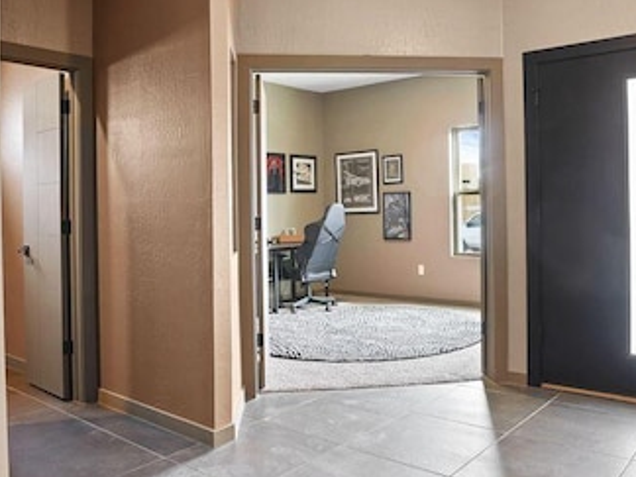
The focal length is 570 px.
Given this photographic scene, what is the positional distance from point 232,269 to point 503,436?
5.55ft

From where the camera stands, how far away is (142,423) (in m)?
3.42

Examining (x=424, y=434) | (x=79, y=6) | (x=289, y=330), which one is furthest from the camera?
(x=289, y=330)

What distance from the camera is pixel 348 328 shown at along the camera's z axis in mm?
5672

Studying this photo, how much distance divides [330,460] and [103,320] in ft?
5.79

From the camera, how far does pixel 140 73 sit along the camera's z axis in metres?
3.33

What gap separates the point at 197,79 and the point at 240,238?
1.02 m

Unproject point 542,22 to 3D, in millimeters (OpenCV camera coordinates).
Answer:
(1434, -1377, 3460)

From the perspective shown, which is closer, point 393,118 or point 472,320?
point 472,320

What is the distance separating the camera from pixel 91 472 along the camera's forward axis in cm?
280

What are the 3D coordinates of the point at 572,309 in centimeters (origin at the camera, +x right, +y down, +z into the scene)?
(160, 44, 348)

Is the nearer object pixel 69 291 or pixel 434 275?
pixel 69 291

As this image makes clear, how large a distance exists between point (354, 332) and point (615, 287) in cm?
267

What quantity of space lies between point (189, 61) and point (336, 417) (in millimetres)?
2101

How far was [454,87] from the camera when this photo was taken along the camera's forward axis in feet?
22.2

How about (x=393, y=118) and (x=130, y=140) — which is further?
(x=393, y=118)

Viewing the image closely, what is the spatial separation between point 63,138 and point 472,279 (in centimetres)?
467

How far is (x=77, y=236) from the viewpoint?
371 centimetres

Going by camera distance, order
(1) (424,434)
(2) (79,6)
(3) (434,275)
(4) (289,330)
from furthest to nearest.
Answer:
1. (3) (434,275)
2. (4) (289,330)
3. (2) (79,6)
4. (1) (424,434)

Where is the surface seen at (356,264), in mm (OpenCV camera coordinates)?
(553, 336, 7911)

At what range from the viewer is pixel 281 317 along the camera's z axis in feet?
21.1

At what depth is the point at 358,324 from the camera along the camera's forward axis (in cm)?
584

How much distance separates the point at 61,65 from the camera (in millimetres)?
3566
